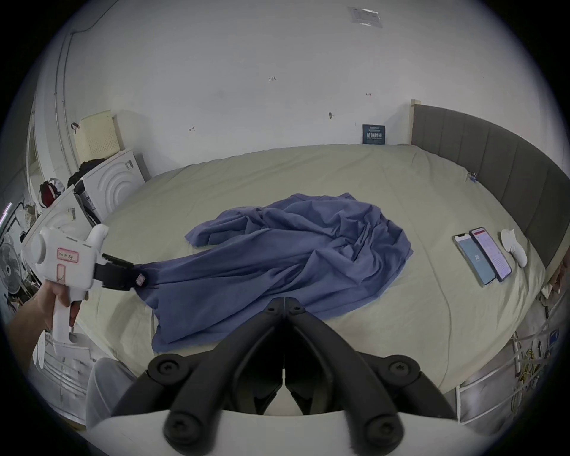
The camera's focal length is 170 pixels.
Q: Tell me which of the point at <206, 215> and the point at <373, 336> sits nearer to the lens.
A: point at <373, 336>
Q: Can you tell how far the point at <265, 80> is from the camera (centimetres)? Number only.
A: 79.5
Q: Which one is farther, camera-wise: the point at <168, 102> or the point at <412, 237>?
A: point at <168, 102>
